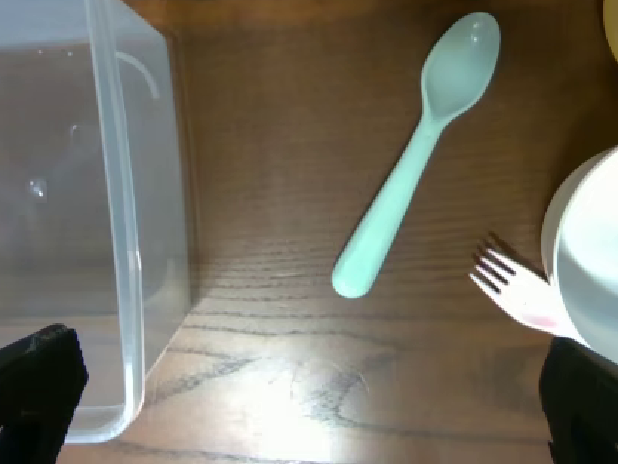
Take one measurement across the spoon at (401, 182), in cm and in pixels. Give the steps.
Physical span ≈ 16.1 cm
Edges: (345, 295), (486, 14)
Span in the image = sqrt((486 - 345)^2 + (295 - 14)^2) = 314 px
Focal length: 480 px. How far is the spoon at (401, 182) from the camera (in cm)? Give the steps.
Distance = focal length * physical span / span in the image = 480 * 16.1 / 314 = 24.6 cm
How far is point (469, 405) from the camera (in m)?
0.268
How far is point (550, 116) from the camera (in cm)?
24.8
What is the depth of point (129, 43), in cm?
23.4
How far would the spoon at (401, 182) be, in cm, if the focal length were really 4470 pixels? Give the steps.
Distance = focal length * physical span / span in the image = 4470 * 16.1 / 314 = 229.2 cm
